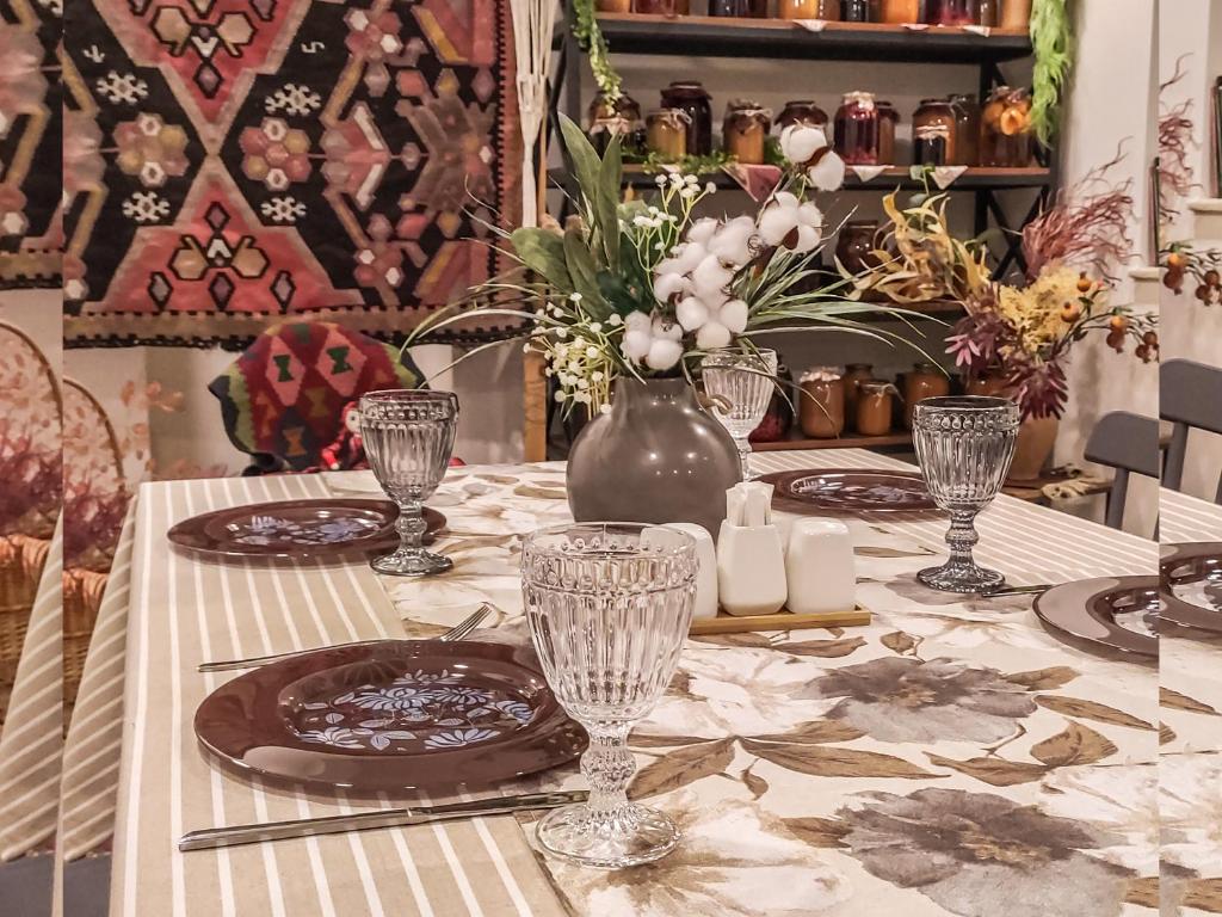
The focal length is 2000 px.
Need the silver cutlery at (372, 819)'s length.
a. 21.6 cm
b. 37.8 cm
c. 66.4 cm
a
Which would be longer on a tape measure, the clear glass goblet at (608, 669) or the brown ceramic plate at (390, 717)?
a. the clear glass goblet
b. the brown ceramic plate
b
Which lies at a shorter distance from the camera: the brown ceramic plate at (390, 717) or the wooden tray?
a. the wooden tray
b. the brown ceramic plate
b
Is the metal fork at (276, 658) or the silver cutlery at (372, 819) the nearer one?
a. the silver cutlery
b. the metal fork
a
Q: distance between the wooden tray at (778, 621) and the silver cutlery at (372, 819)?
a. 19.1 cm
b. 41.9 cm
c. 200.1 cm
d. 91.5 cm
b
